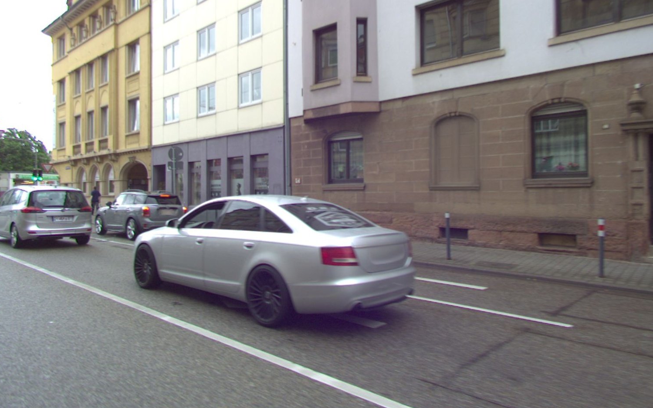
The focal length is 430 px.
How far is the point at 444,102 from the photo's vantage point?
1176cm

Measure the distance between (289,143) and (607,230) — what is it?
1047 centimetres

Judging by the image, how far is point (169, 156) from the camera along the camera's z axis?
21453 mm

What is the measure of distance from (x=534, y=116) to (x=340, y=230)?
800 centimetres

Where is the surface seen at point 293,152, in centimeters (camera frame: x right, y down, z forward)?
(-119, -183, 1563)

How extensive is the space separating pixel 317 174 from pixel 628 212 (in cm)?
879

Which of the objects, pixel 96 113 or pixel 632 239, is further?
pixel 96 113

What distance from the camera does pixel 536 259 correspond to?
939 cm

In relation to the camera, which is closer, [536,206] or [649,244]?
[649,244]

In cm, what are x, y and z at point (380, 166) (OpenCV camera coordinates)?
(163, -111, 1323)

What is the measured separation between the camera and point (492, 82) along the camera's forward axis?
10982mm

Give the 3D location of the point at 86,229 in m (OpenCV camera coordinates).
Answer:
(-6.44, 0.66, 11.58)

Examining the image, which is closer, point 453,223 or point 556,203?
point 556,203

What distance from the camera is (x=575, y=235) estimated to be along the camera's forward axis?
32.6 ft

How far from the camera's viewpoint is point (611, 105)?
9306 mm

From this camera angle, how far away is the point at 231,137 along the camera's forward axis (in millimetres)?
17914

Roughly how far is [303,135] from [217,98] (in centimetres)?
558

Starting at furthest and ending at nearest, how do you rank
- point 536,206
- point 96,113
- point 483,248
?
1. point 96,113
2. point 483,248
3. point 536,206

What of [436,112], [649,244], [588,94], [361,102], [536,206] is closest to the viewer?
[649,244]

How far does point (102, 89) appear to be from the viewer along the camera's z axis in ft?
87.2

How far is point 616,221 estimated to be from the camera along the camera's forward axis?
30.4 feet

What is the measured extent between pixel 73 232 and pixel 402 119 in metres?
9.49

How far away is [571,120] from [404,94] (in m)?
4.30
